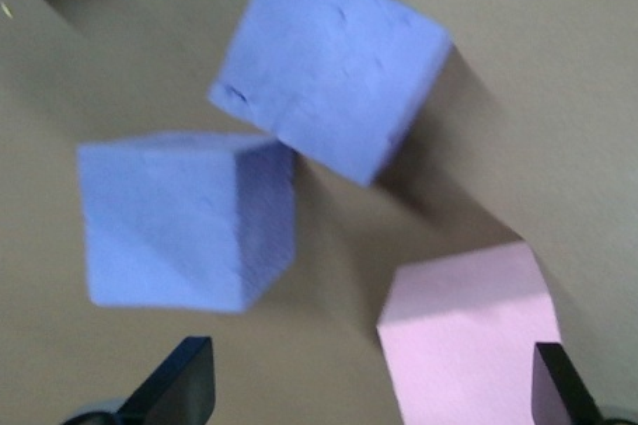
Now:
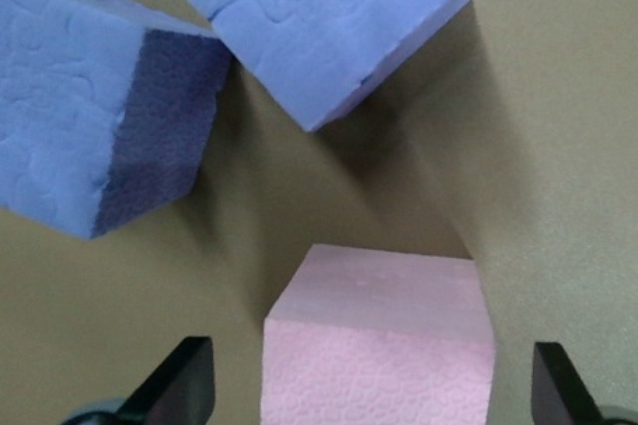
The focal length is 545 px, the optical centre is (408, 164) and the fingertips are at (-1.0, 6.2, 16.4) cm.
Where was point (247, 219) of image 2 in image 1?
[342, 264]
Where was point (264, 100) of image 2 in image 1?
[326, 174]
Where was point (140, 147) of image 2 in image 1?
[254, 236]
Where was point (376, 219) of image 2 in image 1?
[439, 233]
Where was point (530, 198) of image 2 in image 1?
[556, 179]
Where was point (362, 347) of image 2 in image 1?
[454, 328]
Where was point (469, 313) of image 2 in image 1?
[530, 281]
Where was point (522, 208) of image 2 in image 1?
[551, 188]
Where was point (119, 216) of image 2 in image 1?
[255, 289]
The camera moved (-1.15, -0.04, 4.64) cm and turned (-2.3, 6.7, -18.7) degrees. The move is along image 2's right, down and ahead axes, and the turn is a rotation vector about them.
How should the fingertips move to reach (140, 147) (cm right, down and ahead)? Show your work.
Same point in image 1: (254, 236)
Lens distortion: small
Without the rotation = (254, 236) rotated by (2.3, -6.7, 18.7) degrees = (172, 151)
Parallax in x = 172 − 140 = 32 px
Pixels from centre = 172 − 408 = -236 px
Depth = (focal length × move right − pixels from centre × move ahead) / parallax = (545 × (-1.15) − (-236) × 4.64) / 32 = (-626.75 − (-1095.04)) / 32 = 468.29 / 32 = 14.6 cm
Right of the camera = (x − centre x) × depth / focal length = (140 − 408) × 14.6 / 545 = -7.2 cm
Down from the camera = (y − centre y) × depth / focal length = (147 − 164) × 14.6 / 545 = -0.5 cm
From the fingertips = (right, down, depth) − fingertips = (-7.2, -0.5, 14.6) − (-1.0, 6.2, 16.4) = (-6.2, -6.7, -1.8) cm
Between the fingers? no
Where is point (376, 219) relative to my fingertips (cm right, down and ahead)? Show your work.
Same point in image 1: (439, 233)
Lens distortion: small
Without the rotation = (439, 233) rotated by (2.3, -6.7, 18.7) degrees = (356, 207)
Parallax in x = 356 − 376 = -20 px
Pixels from centre = 356 − 408 = -52 px
Depth = (focal length × move right − pixels from centre × move ahead) / parallax = (545 × (-1.15) − (-52) × 4.64) / (-20) = (-626.75 − (-241.28)) / (-20) = -385.47 / (-20) = 19.3 cm
Right of the camera = (x − centre x) × depth / focal length = (376 − 408) × 19.3 / 545 = -1.1 cm
Down from the camera = (y − centre y) × depth / focal length = (219 − 164) × 19.3 / 545 = 1.9 cm
From the fingertips = (right, down, depth) − fingertips = (-1.1, 1.9, 19.3) − (-1.0, 6.2, 16.4) = (-0.1, -4.3, 2.9) cm
Between the fingers? no
